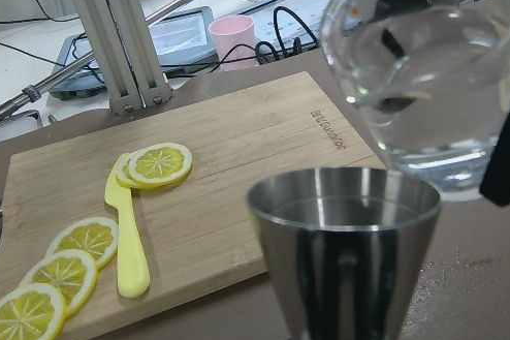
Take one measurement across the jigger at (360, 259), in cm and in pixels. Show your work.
Real size ≈ 3.5 cm
Edges: (265, 259), (422, 259)
Apparent size = 422 - 265 = 157 px
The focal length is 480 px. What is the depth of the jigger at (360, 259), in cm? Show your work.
Depth = focal length * real size / apparent size = 480 * 3.5 / 157 = 10.7 cm
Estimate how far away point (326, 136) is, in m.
0.462
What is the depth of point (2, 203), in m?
0.433
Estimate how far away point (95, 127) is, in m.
0.540
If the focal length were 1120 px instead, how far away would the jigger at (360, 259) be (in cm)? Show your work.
Depth = focal length * real size / apparent size = 1120 * 3.5 / 157 = 25.0 cm
